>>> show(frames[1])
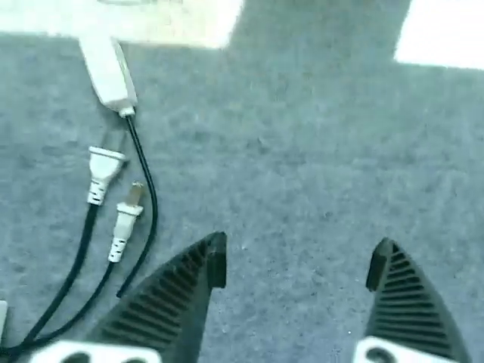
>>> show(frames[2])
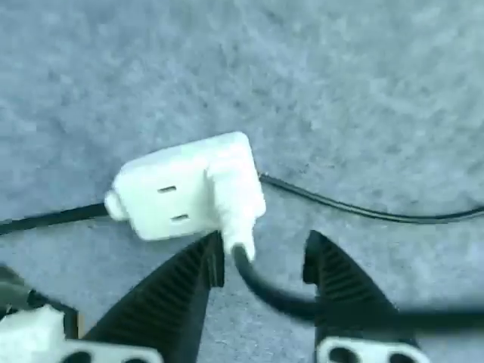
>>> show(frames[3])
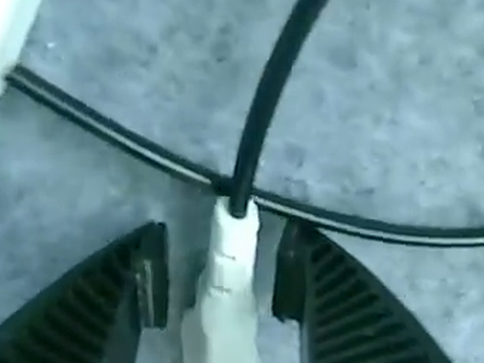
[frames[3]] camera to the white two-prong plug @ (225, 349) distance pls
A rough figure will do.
0.12 m
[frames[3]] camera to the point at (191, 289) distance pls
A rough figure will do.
0.14 m
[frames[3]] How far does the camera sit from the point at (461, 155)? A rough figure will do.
0.12 m
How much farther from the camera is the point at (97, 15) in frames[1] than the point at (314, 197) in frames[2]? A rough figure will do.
0.13 m
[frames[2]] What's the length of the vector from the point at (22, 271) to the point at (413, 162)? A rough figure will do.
0.18 m
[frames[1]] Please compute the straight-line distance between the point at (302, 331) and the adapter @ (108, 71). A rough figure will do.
0.22 m
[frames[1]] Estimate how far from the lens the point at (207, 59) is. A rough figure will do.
0.27 m
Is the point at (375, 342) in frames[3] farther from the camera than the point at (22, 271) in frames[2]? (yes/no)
No
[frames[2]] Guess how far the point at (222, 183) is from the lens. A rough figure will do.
0.11 m
